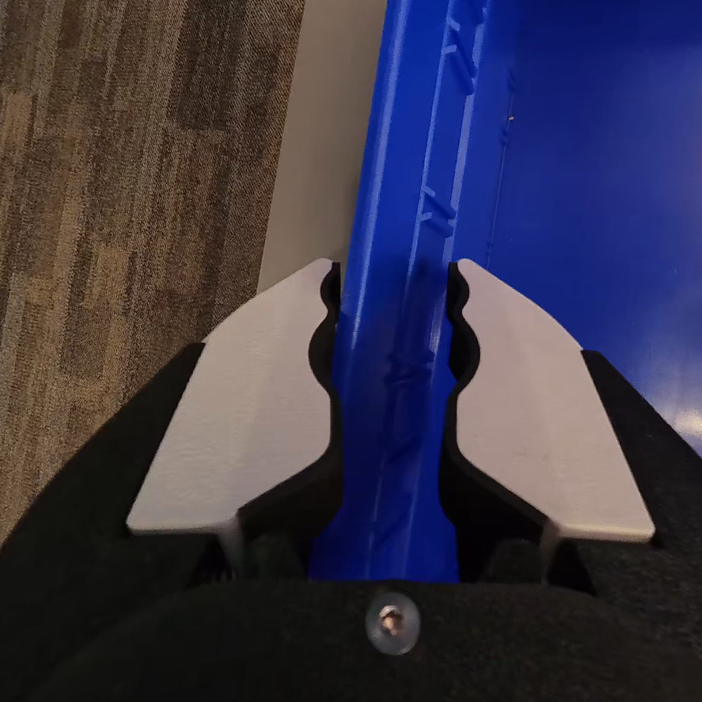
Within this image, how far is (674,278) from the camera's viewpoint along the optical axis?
16.0cm

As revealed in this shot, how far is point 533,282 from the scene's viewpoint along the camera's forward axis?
0.181 metres

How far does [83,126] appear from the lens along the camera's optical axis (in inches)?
53.22

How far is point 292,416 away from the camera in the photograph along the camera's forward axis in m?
0.081

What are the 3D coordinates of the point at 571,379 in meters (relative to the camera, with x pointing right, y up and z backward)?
(0.041, -0.005, -0.084)

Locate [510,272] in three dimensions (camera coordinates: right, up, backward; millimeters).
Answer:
(67, 34, -185)

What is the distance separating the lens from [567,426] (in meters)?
0.076

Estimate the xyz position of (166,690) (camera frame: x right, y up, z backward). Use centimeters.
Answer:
(-1.7, -3.1, -5.1)

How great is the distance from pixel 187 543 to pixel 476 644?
0.037 metres

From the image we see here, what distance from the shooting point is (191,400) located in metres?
0.085

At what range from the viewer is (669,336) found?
16.3cm

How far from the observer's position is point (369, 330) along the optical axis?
0.117m

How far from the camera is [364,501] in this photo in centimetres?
13.1
